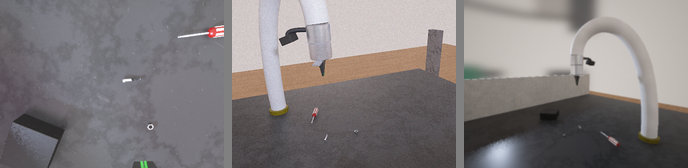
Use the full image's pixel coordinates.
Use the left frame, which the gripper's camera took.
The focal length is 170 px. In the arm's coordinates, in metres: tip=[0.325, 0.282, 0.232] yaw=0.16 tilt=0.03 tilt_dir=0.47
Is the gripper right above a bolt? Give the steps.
Bolt: pixel (130, 79)
Going straight down, the gripper lands at: (126, 88)
Gap right in the image ≈ 0.007 m
Gap up in the image ≈ 0.020 m
Image right, in the arm's axes = (cos(yaw), sin(yaw)) = (cos(0.16), sin(0.16)) = (0.987, 0.159)
Image up, in the arm's axes = (-sin(yaw), cos(yaw)) = (-0.159, 0.987)
Move = gap right · image right + gap up · image up = 0.007 · (0.987, 0.159) + 0.020 · (-0.159, 0.987) = (0.004, 0.021) m
Target = tip + move = (0.325, 0.282) + (0.004, 0.021) = (0.329, 0.303) m
Distance to move = √(0.004² + 0.021²) = 0.021 m
Lined up (within 0.02 m)? 0.021 ≥ 0.02, so no
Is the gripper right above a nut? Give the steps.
Nut: pixel (150, 124)
Going straight down, the gripper lands at: (126, 88)
Gap right in the image ≈ 0.050 m
Gap up in the image ≈ -0.083 m
Image right, in the arm's axes = (cos(yaw), sin(yaw)) = (cos(0.16), sin(0.16)) = (0.987, 0.159)
Image up, in the arm's axes = (-sin(yaw), cos(yaw)) = (-0.159, 0.987)
Move = gap right · image right + gap up · image up = 0.050 · (0.987, 0.159) + (-0.083) · (-0.159, 0.987) = (0.063, -0.074) m
Target = tip + move = (0.325, 0.282) + (0.063, -0.074) = (0.388, 0.208) m
Distance to move = √(0.063² + (-0.074)²) = 0.097 m
Lined up (within 0.02 m)? 0.097 ≥ 0.02, so no
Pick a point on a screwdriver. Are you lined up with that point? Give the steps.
Screwdriver: pixel (221, 31)
Going straight down, the gripper lands at: (126, 88)
Gap right in the image ≈ 0.177 m
Gap up in the image ≈ 0.107 m
Image right, in the arm's axes = (cos(yaw), sin(yaw)) = (cos(0.16), sin(0.16)) = (0.987, 0.159)
Image up, in the arm's axes = (-sin(yaw), cos(yaw)) = (-0.159, 0.987)
Move = gap right · image right + gap up · image up = 0.177 · (0.987, 0.159) + 0.107 · (-0.159, 0.987) = (0.158, 0.134) m
Target = tip + move = (0.325, 0.282) + (0.158, 0.134) = (0.483, 0.416) m
Distance to move = √(0.158² + 0.134²) = 0.207 m
Lined up (within 0.02 m)? 0.207 ≥ 0.02, so no
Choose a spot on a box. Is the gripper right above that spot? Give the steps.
Box: pixel (31, 145)
Going straight down, the gripper lands at: (126, 88)
Gap right in the image ≈ -0.203 m
Gap up in the image ≈ -0.102 m
Image right, in the arm's axes = (cos(yaw), sin(yaw)) = (cos(0.16), sin(0.16)) = (0.987, 0.159)
Image up, in the arm's axes = (-sin(yaw), cos(yaw)) = (-0.159, 0.987)
Move = gap right · image right + gap up · image up = -0.203 · (0.987, 0.159) + (-0.102) · (-0.159, 0.987) = (-0.184, -0.133) m
Target = tip + move = (0.325, 0.282) + (-0.184, -0.133) = (0.141, 0.149) m
Distance to move = √((-0.184)² + (-0.133)²) = 0.227 m
Lined up (within 0.02 m)? 0.227 ≥ 0.02, so no
